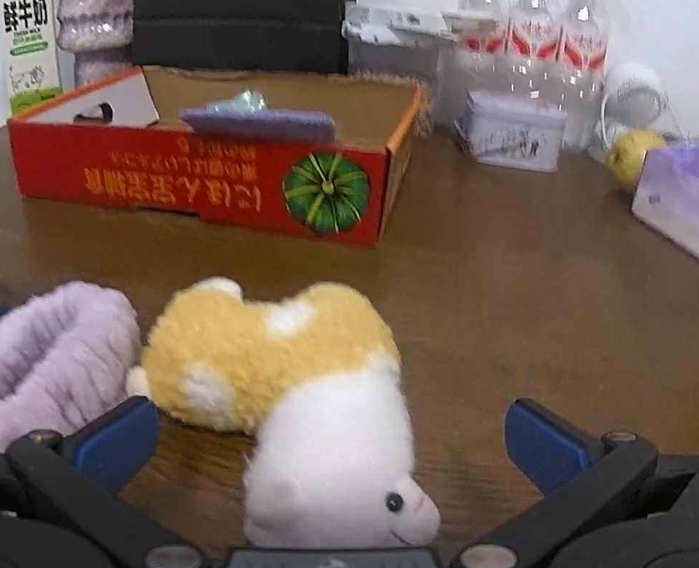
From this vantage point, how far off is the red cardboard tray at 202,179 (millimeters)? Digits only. 365
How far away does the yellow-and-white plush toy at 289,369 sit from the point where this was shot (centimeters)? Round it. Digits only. 19
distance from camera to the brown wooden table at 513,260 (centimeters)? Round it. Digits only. 37
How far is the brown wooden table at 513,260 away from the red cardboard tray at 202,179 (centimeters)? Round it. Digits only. 23
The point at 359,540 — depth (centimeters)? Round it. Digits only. 15
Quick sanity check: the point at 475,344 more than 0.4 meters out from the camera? no
